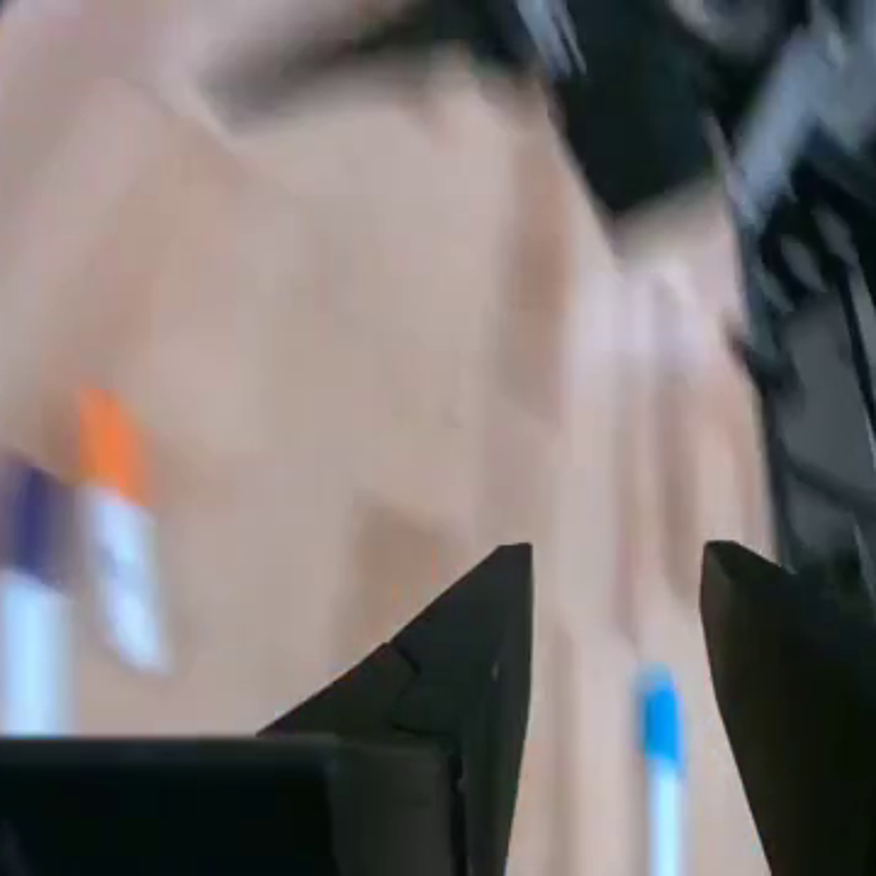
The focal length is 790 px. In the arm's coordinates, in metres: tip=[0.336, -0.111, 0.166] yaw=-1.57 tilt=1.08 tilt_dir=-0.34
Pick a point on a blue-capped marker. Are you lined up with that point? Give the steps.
Blue-capped marker: at (660, 760)
Spot straight below the gripper: (267, 816)
Error right in the image ≈ 0.153 m
Error up in the image ≈ 0.037 m
Image right, in the arm's axes = (cos(yaw), sin(yaw)) = (cos(-1.57), sin(-1.57)) = (0.001, -1.000)
Image up, in the arm's axes = (-sin(yaw), cos(yaw)) = (1.000, 0.001)
Move = error right × image right + error up × image up = 0.153 × (0.001, -1.000) + 0.037 × (1.000, 0.001) = (0.037, -0.153) m
Goal = tip + move = (0.336, -0.111) + (0.037, -0.153) = (0.373, -0.264) m
Distance to move = √(0.037² + (-0.153)²) = 0.157 m
Lined up (within 0.02 m)? 0.157 ≥ 0.02, so no
